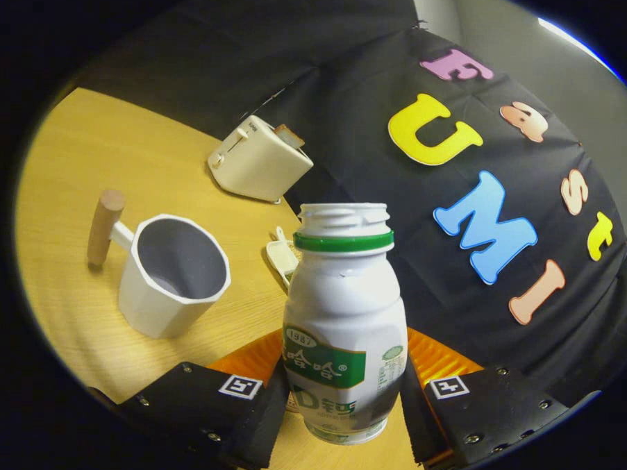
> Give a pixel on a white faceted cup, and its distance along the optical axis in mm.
<173, 274>, 174 mm
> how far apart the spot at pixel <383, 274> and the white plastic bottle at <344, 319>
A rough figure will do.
approximately 25 mm
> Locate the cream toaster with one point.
<259, 161>
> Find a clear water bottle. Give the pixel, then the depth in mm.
This photo doesn't show any clear water bottle.
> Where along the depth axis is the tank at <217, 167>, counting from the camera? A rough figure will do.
I can't tell, because I don't see any tank.
